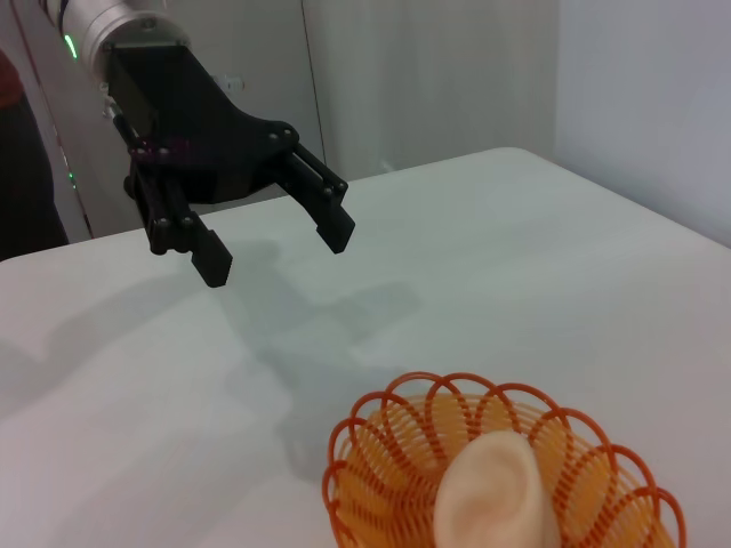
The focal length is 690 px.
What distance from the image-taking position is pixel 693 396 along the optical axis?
445mm

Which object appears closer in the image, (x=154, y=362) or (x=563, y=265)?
(x=154, y=362)

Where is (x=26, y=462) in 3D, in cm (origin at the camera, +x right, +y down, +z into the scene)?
(-21.4, 11.6, 43.1)

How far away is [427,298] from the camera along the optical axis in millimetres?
567

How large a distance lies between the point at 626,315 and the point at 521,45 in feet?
1.615

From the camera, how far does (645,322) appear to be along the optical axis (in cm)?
51.8

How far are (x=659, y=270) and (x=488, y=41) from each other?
0.516 m

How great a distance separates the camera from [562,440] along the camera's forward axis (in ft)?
1.123

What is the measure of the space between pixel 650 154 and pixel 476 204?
177 millimetres

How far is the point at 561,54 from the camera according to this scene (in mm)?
795

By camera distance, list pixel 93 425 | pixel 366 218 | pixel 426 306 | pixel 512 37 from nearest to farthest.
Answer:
pixel 93 425, pixel 426 306, pixel 366 218, pixel 512 37

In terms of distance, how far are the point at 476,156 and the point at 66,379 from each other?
0.540 m

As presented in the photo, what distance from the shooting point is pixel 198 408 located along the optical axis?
46.4cm

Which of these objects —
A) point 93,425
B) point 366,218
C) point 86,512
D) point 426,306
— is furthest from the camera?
point 366,218

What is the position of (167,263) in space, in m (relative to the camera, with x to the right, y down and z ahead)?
(-0.193, -0.012, 0.653)

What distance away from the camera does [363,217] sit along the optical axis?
715 millimetres

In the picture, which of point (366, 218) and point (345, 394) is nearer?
point (345, 394)

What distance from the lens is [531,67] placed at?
34.73 inches

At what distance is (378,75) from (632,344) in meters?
1.077

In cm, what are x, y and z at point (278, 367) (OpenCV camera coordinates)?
(-6.9, 6.6, 49.8)

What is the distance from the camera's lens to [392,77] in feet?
4.520

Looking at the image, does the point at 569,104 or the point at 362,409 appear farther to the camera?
the point at 569,104

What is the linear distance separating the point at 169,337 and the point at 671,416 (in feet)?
1.188
